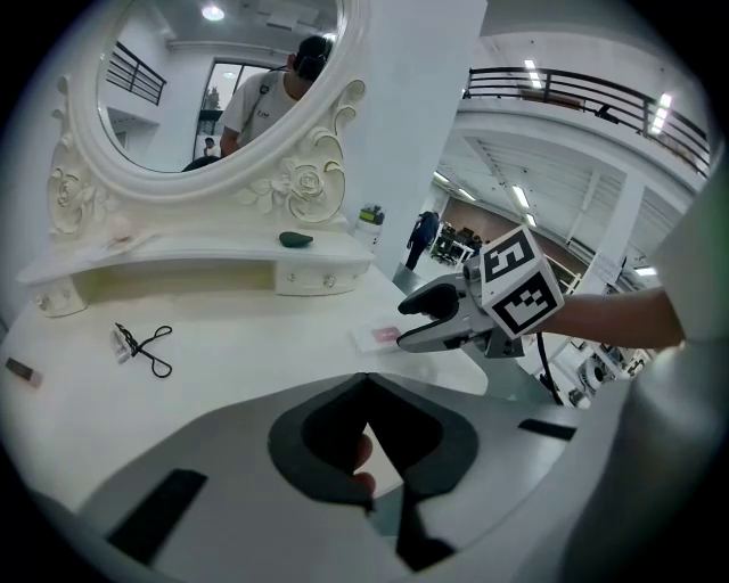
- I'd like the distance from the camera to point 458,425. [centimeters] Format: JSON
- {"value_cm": 4.7}
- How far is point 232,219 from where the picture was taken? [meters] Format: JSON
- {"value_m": 0.261}
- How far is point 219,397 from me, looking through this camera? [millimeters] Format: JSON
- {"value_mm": 128}
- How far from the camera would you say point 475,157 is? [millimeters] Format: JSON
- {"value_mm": 2494}
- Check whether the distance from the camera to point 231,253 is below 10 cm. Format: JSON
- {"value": false}
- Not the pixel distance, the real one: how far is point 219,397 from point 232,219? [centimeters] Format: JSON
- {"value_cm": 29.3}
